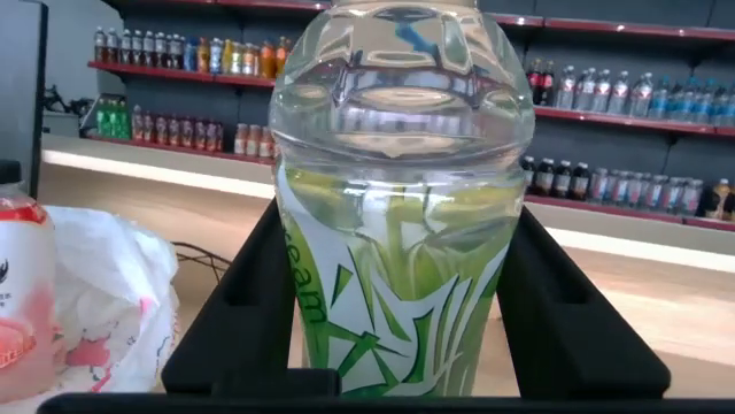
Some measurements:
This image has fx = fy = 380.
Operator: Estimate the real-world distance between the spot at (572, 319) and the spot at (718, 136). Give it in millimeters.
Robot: About 2057 mm, straight-line.
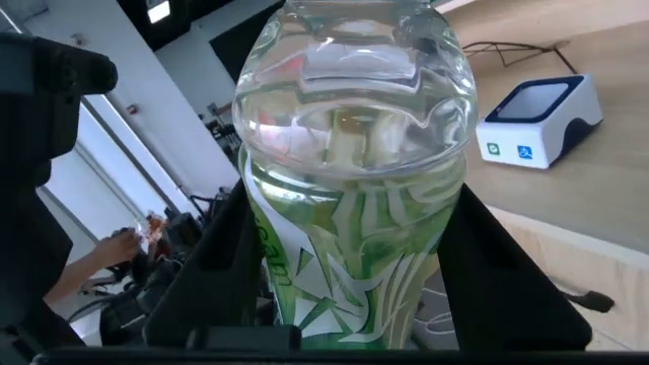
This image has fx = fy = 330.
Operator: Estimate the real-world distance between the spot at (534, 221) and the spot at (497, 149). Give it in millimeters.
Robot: About 112 mm, straight-line.
